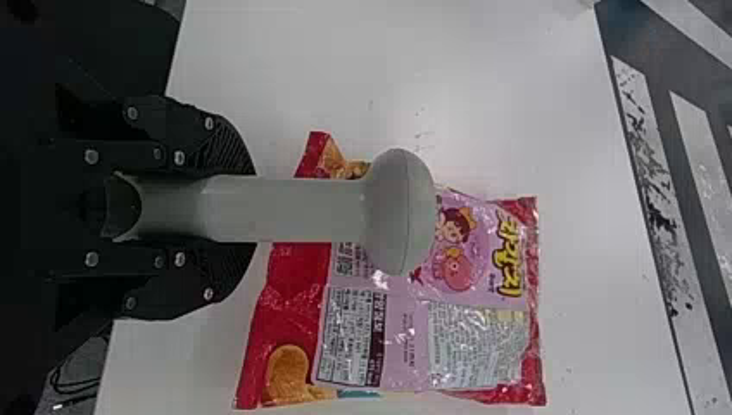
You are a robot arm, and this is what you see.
From the camera, how far is pixel (636, 106)? Use inches.
95.2 inches
From the camera, how far is pixel (389, 78)? Use inches.
14.4 inches
From the camera, how far is pixel (435, 35)? Use inches.
16.5 inches
From the camera, how far is pixel (653, 109)? Use inches.
99.7 inches
